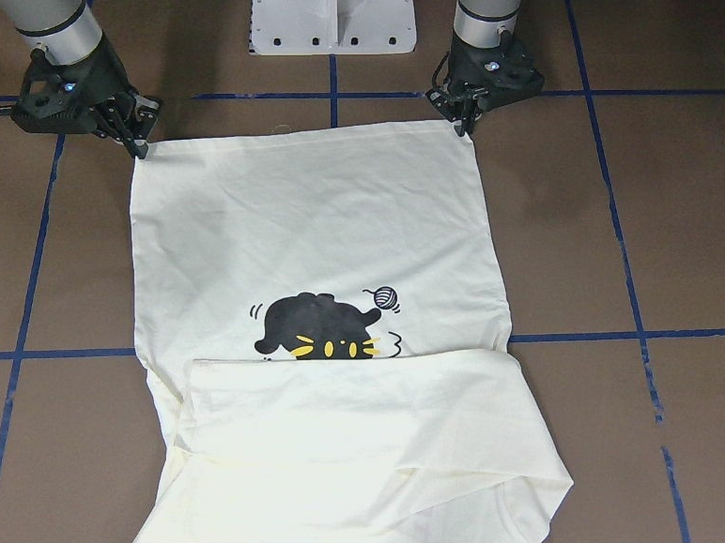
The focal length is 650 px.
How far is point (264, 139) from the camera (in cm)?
95.5
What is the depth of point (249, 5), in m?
1.066
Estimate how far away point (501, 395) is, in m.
0.785
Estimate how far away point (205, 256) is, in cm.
87.7
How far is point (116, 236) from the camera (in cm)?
88.1
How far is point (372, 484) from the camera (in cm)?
75.9
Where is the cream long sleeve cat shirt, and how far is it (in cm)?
(344, 402), 79.8 cm
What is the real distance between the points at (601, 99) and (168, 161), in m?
0.662
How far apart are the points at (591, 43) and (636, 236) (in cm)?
35.7
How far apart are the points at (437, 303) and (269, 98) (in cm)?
41.4
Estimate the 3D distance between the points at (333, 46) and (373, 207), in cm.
28.7
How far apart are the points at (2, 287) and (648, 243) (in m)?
0.880
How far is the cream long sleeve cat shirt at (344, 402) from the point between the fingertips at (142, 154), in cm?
42.3
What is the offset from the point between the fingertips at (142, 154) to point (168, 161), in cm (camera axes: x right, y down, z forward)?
2.4, 0.5, 3.2
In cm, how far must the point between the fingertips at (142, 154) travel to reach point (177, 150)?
5.6
